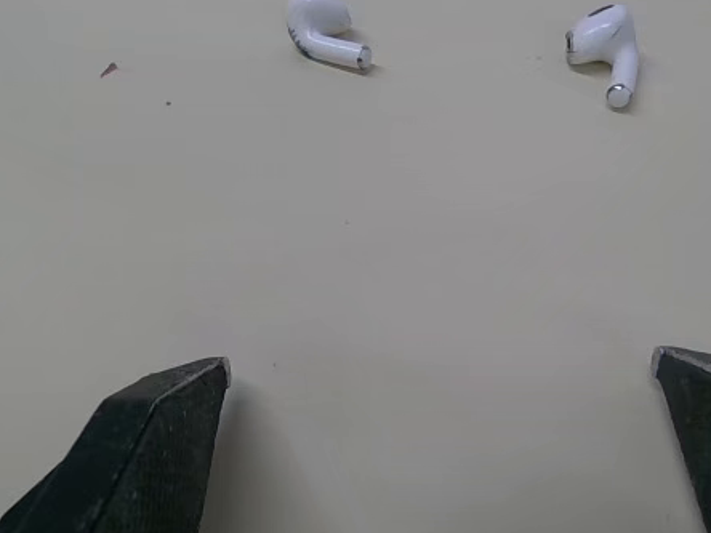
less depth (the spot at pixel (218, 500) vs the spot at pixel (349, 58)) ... The spot at pixel (218, 500).
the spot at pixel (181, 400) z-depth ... 3.2 inches.
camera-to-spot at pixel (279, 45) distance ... 6.9 inches.
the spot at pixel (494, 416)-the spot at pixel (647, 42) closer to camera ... The spot at pixel (494, 416).
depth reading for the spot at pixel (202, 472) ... 3.3 inches.
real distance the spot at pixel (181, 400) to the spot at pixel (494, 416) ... 1.9 inches.
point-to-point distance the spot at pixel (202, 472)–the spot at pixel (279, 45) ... 5.0 inches.
